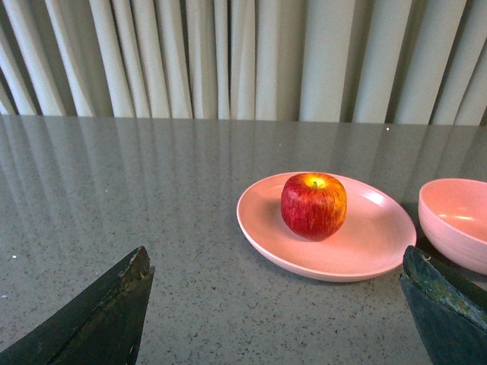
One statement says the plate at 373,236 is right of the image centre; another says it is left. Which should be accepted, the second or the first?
The first
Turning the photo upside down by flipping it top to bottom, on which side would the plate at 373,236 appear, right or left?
Right
